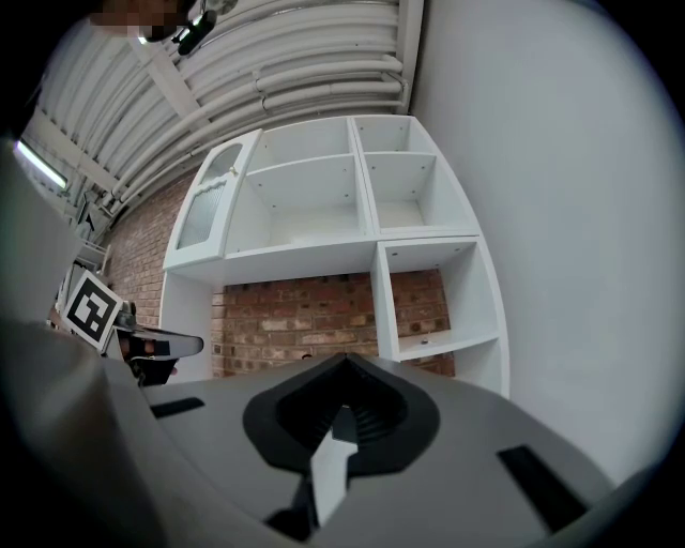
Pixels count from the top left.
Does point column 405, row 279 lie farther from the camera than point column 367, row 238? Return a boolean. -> True
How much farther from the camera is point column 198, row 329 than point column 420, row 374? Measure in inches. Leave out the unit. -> 16.9
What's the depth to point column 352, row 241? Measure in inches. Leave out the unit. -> 14.3
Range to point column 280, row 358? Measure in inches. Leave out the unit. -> 23.0
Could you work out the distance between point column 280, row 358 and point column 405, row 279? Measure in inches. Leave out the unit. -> 23.4
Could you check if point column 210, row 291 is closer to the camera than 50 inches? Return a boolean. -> True
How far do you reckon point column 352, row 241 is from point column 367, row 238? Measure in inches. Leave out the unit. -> 1.4
